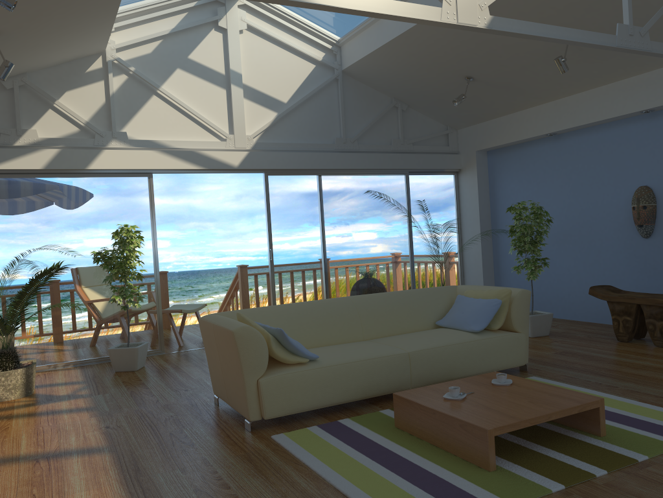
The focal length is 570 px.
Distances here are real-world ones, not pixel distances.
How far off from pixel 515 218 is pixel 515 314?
5.41 ft

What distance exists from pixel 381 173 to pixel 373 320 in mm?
3369

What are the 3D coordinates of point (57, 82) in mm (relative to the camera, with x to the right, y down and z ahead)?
(-2785, -1687, 5833)

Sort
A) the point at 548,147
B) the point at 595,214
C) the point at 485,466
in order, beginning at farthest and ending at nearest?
the point at 548,147
the point at 595,214
the point at 485,466

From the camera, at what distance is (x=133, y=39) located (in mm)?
6174

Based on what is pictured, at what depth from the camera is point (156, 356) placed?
20.2 feet

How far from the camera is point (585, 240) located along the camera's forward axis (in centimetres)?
655

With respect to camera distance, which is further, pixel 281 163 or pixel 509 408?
pixel 281 163

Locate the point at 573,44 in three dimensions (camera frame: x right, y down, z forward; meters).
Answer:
(1.48, -1.25, 3.52)

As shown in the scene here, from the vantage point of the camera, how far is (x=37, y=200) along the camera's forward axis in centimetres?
576

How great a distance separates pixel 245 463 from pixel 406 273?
4.99 m

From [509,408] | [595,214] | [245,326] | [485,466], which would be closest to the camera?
[485,466]

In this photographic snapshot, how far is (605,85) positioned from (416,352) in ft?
12.7

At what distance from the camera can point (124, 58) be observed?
613 cm

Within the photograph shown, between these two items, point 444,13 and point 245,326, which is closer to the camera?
point 444,13

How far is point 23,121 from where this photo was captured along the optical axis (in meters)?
5.69

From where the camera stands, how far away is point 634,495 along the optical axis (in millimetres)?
2372

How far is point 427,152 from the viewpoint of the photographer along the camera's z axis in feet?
25.6

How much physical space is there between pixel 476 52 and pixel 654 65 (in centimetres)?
168

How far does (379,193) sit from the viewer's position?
752cm

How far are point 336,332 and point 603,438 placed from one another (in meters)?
1.99

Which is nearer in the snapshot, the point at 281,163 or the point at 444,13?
the point at 444,13

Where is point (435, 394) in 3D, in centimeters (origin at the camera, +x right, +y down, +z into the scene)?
(59, 83, 327)
